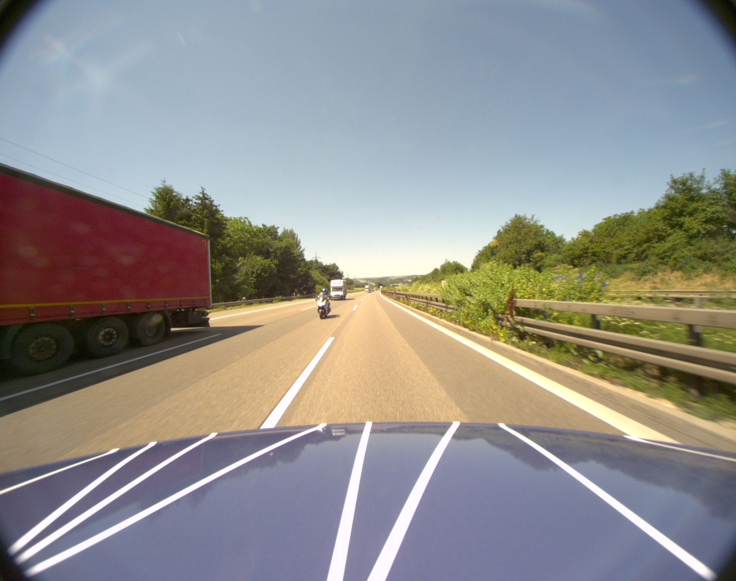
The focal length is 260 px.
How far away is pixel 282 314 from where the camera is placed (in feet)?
62.7

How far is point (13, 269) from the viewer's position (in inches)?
190

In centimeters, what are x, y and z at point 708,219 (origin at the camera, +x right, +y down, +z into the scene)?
(3092, -671, 2359)

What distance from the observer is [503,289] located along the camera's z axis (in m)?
7.15

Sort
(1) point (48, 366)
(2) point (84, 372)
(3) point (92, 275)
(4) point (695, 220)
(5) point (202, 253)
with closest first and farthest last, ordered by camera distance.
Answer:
(1) point (48, 366) < (2) point (84, 372) < (3) point (92, 275) < (5) point (202, 253) < (4) point (695, 220)

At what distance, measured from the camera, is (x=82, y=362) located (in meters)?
6.63

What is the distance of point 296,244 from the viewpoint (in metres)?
72.4

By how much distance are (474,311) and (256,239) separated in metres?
47.5

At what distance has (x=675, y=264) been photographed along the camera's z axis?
24330 mm

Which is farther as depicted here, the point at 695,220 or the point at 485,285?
the point at 695,220

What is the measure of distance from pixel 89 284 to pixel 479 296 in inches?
391

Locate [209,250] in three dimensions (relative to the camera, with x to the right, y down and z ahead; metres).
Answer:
(-6.71, -1.82, 10.86)

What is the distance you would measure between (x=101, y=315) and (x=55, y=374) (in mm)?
1477

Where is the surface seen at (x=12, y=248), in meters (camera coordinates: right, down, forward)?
(-6.65, -0.83, 4.81)

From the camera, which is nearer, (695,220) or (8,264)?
(8,264)

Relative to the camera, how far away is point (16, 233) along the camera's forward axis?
15.9 feet

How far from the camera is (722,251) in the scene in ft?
69.9

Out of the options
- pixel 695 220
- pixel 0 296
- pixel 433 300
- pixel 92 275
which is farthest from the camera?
pixel 695 220

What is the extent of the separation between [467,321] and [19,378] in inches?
433

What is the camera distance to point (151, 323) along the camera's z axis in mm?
7919

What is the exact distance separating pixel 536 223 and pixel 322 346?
66050 millimetres

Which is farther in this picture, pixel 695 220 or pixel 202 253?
pixel 695 220

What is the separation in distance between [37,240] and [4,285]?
1047 mm
